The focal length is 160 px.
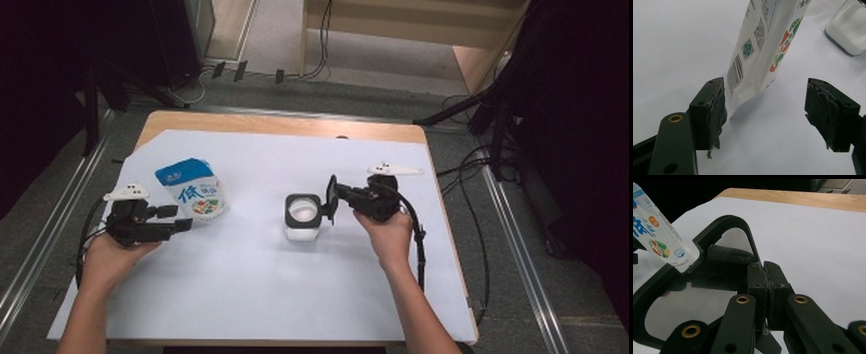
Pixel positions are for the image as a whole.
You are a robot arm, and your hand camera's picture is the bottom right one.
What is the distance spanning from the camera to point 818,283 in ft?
0.702

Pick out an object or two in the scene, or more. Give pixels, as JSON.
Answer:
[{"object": "lid", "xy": [642, 299]}]

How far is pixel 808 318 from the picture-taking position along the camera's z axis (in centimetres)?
6.0

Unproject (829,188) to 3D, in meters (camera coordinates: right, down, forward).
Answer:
(0.759, -0.738, 1.495)

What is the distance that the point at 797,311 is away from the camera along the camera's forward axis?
0.064 m

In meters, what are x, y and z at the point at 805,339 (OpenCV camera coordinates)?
(0.020, 0.025, 0.055)

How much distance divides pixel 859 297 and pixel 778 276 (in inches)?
5.95

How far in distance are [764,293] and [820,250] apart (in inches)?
8.04

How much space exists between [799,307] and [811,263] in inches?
7.40

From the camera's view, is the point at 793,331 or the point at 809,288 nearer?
the point at 793,331

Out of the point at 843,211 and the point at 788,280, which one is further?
the point at 843,211

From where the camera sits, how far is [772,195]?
1.508 ft

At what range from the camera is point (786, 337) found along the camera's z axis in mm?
76

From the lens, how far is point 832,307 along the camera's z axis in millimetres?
188

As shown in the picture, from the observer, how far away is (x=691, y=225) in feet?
1.519

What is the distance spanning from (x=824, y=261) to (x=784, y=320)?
0.185 m

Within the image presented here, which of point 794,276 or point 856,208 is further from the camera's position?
point 856,208

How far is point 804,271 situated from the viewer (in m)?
0.234
